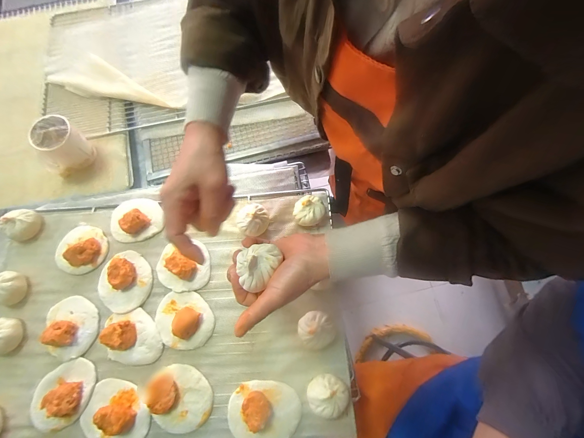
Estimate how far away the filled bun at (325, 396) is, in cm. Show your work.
Opposite edges: (328, 373), (328, 419)
Actual size ≈ 6.5 cm
Size in pixels = 419 − 373 = 46 px
Focal length ≈ 270 px
Depth = focal length × actual size ÷ size in pixels = 270 × 6.5 ÷ 46 = 38.2 cm
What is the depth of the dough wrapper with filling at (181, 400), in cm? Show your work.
Opposite edges: (179, 363), (179, 433)
Actual size ≈ 10.2 cm
Size in pixels = 433 − 363 = 70 px
Depth = focal length × actual size ÷ size in pixels = 270 × 10.2 ÷ 70 = 39.3 cm
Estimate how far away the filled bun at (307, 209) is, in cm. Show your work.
Opposite edges: (292, 212), (326, 211)
Actual size ≈ 5.8 cm
Size in pixels = √((326 − 292)² + (212 − 211)²) = 34 px
Depth = focal length × actual size ÷ size in pixels = 270 × 5.8 ÷ 34 = 46.1 cm
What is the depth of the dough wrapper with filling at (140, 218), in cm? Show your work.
Opposite edges: (110, 220), (163, 220)
Actual size ≈ 9.4 cm
Size in pixels = 163 − 110 = 53 px
Depth = focal length × actual size ÷ size in pixels = 270 × 9.4 ÷ 53 = 47.9 cm
